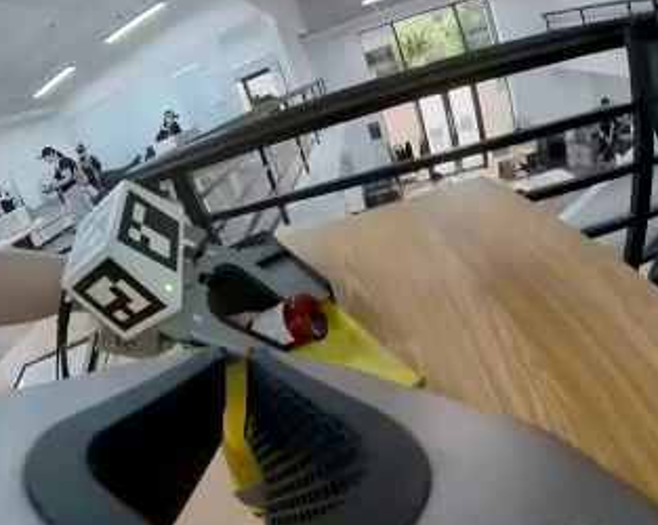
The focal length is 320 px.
pixel [249, 169] camera distance = 234 cm
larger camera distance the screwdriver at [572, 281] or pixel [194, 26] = screwdriver not visible
can see the red cap = yes
